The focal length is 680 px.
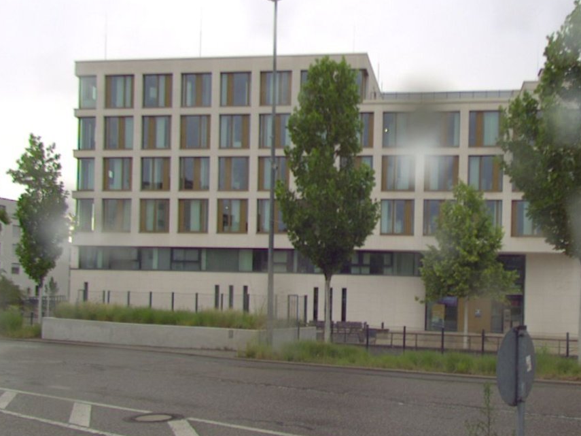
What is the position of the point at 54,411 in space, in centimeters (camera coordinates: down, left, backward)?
(263, 327, -955)

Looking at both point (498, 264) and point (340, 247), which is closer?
point (340, 247)

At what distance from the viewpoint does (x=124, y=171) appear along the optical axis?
188 feet

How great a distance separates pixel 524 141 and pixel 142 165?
45.3 meters

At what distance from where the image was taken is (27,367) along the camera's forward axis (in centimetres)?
1623

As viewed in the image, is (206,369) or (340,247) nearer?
(206,369)

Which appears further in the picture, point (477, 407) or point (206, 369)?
point (206, 369)

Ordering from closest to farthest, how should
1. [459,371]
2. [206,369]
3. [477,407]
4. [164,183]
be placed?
[477,407]
[459,371]
[206,369]
[164,183]

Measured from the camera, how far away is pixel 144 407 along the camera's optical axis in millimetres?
9861

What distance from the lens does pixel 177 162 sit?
55.8 meters

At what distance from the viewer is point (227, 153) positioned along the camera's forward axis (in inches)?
2157

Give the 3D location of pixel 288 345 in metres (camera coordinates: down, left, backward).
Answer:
(3.31, 0.04, -17.90)

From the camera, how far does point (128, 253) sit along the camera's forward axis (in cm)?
5643

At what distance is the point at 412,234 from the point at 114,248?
78.6 ft

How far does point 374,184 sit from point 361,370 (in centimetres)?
593

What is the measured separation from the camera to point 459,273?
2749 cm

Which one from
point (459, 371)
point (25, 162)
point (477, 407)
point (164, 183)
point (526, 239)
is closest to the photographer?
point (477, 407)

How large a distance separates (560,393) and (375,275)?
1874 inches

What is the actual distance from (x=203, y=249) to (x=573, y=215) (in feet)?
140

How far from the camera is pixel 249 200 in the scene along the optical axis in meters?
54.0

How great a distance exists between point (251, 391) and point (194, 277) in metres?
43.4

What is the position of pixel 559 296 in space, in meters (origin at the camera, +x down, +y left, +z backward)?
(5.64, -20.33, -49.25)

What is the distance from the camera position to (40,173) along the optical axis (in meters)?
27.2
